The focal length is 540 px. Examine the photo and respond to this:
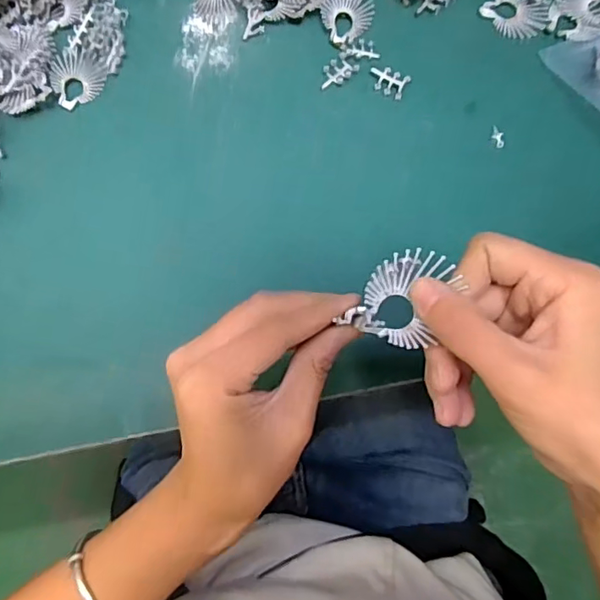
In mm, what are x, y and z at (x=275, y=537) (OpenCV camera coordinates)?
(-19, 172, 395)

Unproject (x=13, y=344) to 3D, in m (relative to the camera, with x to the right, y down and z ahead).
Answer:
(-0.194, 0.030, 0.346)

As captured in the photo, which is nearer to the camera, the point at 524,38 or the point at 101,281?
the point at 101,281

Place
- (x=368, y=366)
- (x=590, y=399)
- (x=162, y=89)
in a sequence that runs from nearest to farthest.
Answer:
(x=590, y=399) < (x=368, y=366) < (x=162, y=89)

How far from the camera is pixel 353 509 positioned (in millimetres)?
432

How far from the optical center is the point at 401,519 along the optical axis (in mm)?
439

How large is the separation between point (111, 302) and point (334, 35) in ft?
0.83

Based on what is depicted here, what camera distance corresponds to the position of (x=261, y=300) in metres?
0.24

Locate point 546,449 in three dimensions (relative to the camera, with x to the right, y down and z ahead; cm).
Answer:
(8.9, 5.4, 20.9)

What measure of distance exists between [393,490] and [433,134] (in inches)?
10.87

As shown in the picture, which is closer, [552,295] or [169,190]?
[552,295]

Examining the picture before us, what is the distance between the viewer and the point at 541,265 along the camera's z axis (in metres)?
0.21

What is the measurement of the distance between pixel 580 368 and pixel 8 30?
1.403 ft

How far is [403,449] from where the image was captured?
1.528 ft

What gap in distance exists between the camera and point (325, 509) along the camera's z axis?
1.407ft

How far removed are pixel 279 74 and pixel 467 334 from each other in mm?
267

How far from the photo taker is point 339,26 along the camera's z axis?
39.5 cm

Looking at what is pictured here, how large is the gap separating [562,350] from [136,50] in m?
0.35

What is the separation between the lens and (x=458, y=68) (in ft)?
1.30

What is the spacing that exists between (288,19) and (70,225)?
0.22 metres

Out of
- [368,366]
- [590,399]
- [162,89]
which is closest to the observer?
[590,399]

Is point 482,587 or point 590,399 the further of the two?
point 482,587

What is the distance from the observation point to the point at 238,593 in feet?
1.16
